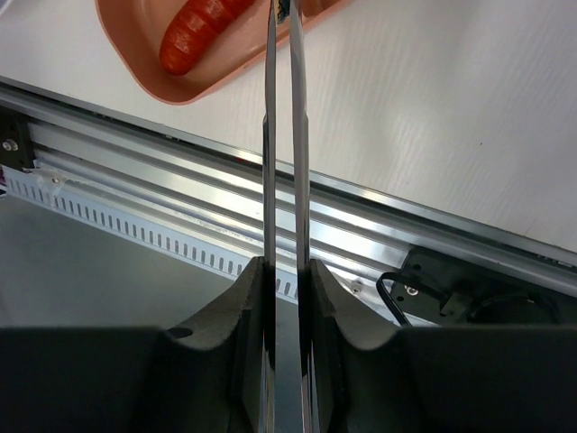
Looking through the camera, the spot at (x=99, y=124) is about 349 millimeters away.
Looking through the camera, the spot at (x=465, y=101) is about 239 millimeters away.
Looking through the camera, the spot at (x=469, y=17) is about 215 millimeters away.
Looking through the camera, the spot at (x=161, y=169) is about 345 millimeters away.
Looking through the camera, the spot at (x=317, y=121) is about 274 millimeters away.
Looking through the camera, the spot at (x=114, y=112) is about 331 millimeters away.
